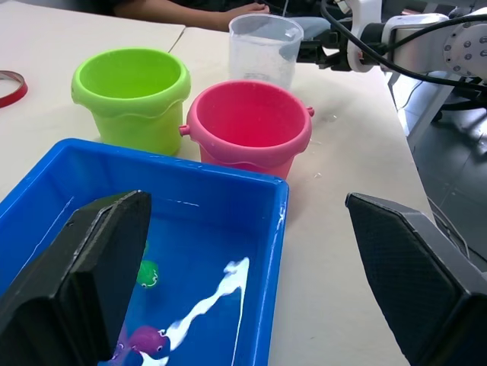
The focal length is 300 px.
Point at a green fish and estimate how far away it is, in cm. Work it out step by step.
Position in the image: (147, 273)
Opposite edges: (145, 287), (152, 261)
Size in the image = sqrt((152 - 145)^2 + (287 - 261)^2) = 27 px
Real size: about 1.9 cm
Depth = focal length * real size / size in the image = 300 * 1.9 / 27 = 21.1 cm
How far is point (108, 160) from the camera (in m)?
0.239
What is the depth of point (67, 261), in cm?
5.7
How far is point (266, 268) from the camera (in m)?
0.183
